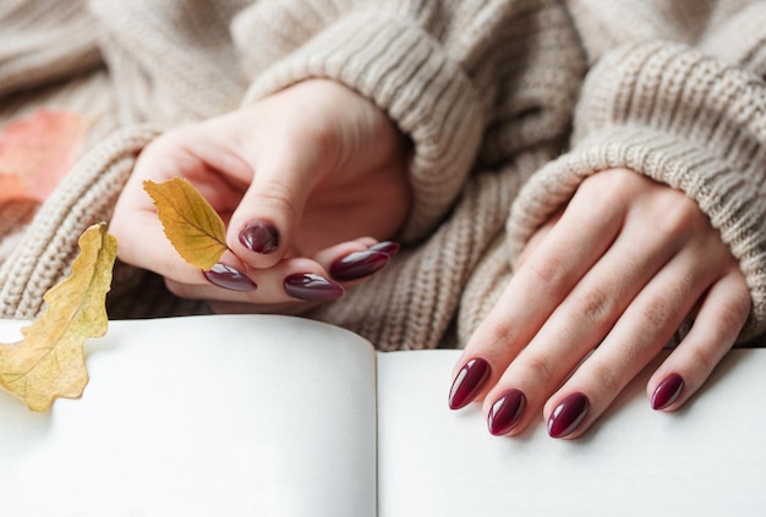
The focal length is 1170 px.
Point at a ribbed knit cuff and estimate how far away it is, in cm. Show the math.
Position in the image: (401, 95)
Edge pixels: (328, 27), (468, 171)
Span in pixels = sqrt((468 - 328)^2 + (171 - 27)^2) = 201 px
True span: about 8.5 cm
Distance = focal length * true span / span in pixels = 1170 * 8.5 / 201 = 49.5 cm
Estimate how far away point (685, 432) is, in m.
0.392
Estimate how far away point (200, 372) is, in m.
0.394
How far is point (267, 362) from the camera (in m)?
0.400
